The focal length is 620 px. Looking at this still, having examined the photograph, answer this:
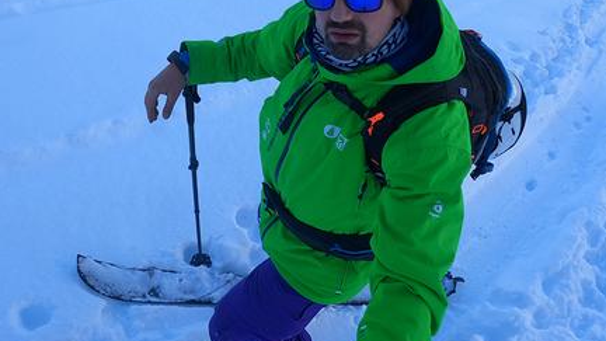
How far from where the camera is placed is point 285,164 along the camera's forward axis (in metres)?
1.97

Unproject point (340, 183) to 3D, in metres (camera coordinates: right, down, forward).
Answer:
(0.11, 0.04, 1.78)

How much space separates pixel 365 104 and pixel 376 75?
96 mm

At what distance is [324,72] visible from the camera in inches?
68.2

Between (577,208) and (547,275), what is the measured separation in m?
0.72

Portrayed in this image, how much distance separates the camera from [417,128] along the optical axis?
1542mm

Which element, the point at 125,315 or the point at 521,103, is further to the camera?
the point at 125,315

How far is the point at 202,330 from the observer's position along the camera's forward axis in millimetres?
2987

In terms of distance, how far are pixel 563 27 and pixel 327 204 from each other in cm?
529

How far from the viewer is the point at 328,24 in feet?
5.40

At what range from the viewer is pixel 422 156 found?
1.51 metres

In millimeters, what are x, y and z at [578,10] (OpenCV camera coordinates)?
(3006, -1742, 6678)

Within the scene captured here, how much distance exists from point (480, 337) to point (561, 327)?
0.45 metres

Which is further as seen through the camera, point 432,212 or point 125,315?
point 125,315

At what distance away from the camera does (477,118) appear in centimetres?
171

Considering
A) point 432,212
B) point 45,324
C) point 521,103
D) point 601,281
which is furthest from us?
point 601,281

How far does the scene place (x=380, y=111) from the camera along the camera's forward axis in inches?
63.5

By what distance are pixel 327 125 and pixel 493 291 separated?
2038mm

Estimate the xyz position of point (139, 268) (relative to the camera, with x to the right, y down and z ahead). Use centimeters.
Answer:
(-83, 50, 317)

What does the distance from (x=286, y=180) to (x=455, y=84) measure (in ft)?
2.08

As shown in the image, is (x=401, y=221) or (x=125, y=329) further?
(x=125, y=329)

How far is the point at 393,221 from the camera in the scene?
1518 mm

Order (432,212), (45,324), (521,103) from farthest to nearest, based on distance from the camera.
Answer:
(45,324)
(521,103)
(432,212)
